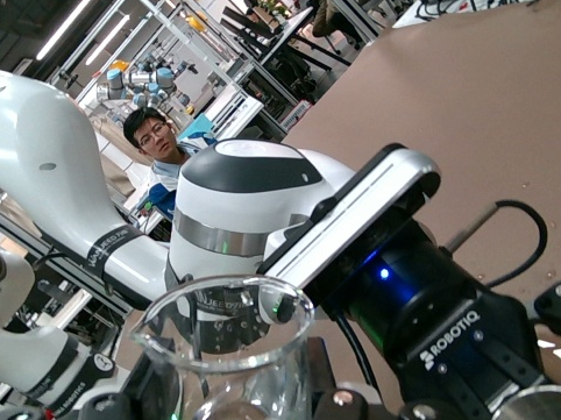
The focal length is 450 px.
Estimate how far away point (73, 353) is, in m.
0.755
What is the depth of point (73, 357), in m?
0.749
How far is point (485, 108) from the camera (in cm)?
62.8
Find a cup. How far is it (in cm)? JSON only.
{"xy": [224, 337], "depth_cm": 15.3}
